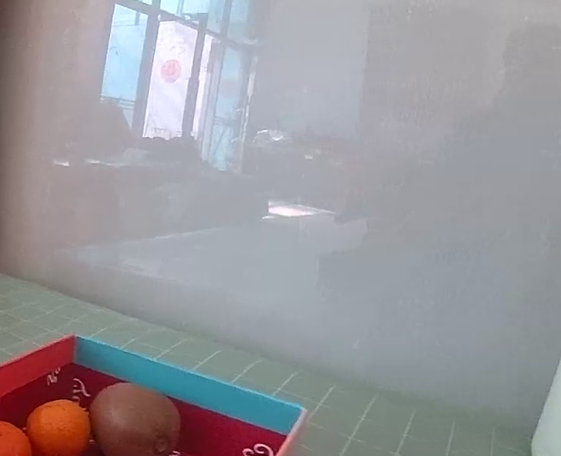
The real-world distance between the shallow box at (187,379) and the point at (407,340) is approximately twenty-five centimetres.
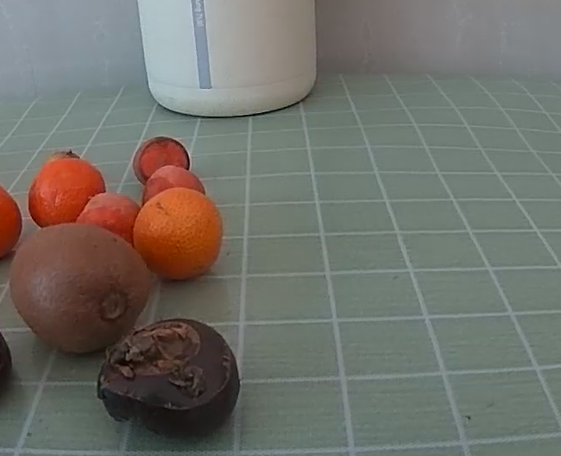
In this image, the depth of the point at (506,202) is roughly thirty-four centimetres.
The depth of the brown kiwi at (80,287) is twenty-two centimetres.
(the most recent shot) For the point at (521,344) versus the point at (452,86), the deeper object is the point at (452,86).
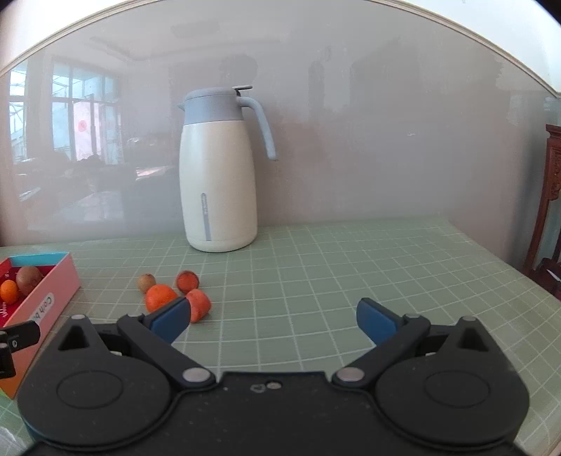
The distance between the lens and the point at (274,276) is thirty-six centimetres.
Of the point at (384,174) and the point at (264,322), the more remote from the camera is the point at (384,174).
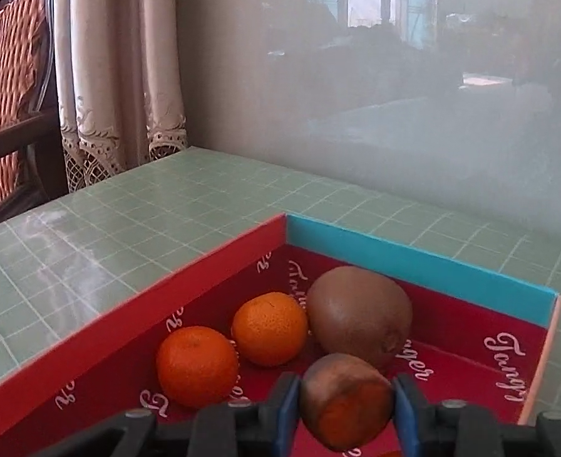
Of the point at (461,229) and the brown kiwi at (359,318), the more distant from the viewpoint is the point at (461,229).
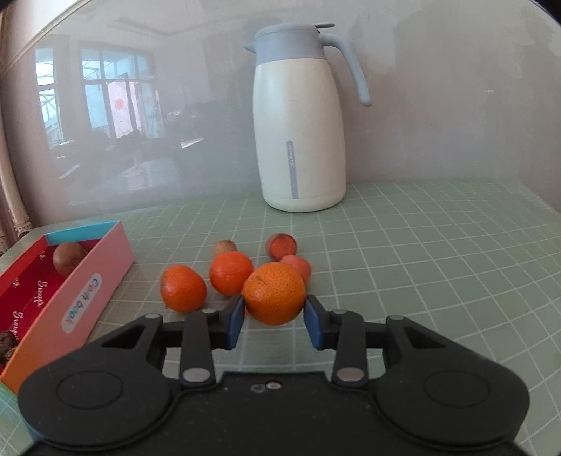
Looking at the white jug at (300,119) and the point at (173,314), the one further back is the white jug at (300,119).
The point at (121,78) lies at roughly thirty-nine centimetres from the camera.
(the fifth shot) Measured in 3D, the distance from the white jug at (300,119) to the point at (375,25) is twenty-seven centimetres.
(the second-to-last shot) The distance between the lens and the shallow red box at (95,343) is nineteen centimetres.
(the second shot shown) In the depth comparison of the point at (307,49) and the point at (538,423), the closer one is the point at (538,423).
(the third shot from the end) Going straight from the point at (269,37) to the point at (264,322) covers fifty-one centimetres.
